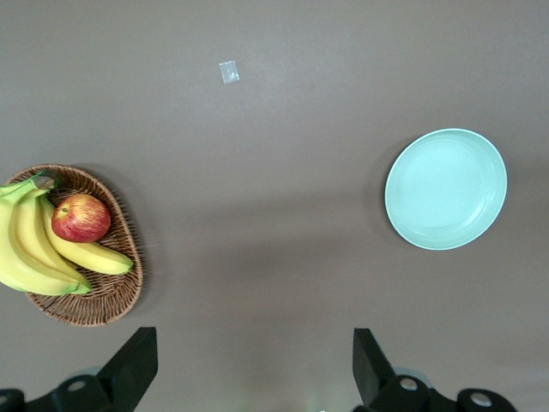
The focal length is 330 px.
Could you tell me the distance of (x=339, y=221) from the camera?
0.561 m

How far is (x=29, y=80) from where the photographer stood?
50.2 centimetres

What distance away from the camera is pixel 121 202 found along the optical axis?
1.797 feet

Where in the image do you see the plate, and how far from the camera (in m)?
[446,189], 0.547 m

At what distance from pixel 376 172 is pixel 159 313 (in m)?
0.451

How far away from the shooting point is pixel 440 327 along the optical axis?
1.998 feet

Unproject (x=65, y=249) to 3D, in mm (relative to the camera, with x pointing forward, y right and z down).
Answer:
(510, -327, 61)

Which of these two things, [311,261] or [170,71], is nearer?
[170,71]

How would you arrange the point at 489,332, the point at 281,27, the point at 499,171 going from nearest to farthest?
1. the point at 281,27
2. the point at 499,171
3. the point at 489,332

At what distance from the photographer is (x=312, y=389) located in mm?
637

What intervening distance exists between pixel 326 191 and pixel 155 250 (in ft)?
1.003

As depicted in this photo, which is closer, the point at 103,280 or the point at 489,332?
the point at 103,280

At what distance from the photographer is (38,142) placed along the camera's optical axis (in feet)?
1.715

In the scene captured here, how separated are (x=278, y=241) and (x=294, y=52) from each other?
0.300 m

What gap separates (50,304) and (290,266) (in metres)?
0.417

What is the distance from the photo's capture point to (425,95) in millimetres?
516

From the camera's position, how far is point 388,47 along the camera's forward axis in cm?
49.9

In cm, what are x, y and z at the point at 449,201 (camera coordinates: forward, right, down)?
(55.2, 28.7, -1.4)
